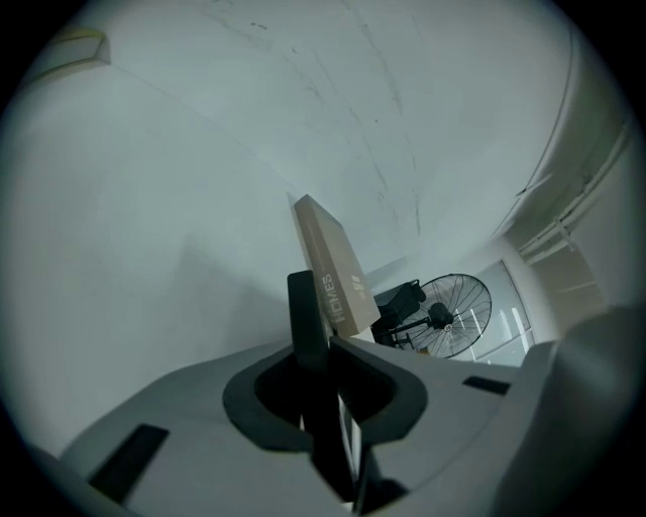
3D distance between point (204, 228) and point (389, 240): 779 millimetres
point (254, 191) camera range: 223 millimetres
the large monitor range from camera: large monitor not visible
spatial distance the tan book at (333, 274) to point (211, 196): 200 millimetres
